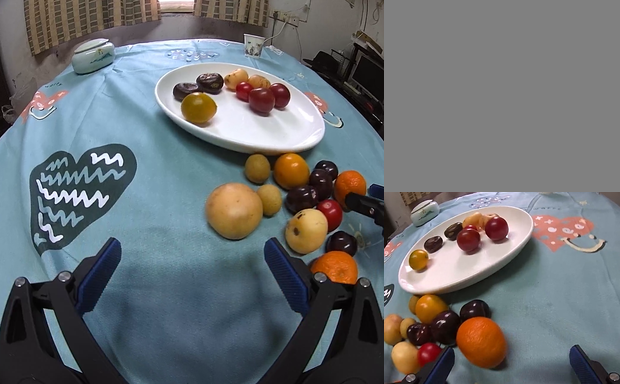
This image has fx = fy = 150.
Estimate the distance that separates point (x=428, y=311) and point (x=405, y=372). Answer in inches.

2.9

Estimate the distance that separates point (x=488, y=338) and point (x=615, y=299). Answer in inches.

5.6

Estimate the distance that separates point (x=612, y=257) and point (x=461, y=337). Answer in inches.

8.7

Which one is less deep in the scene, point (x=428, y=311) or point (x=585, y=331)?

point (x=585, y=331)

What is the distance between the camera and point (x=488, y=338), in inches?

3.9

Need depth of point (x=612, y=257) from the camera. Answer in inches.

6.5

Does point (x=461, y=337) lie farther from the camera than point (x=615, y=299)? Reply YES or NO.

NO

Say the depth of point (x=405, y=372). Answer in inches.

4.2

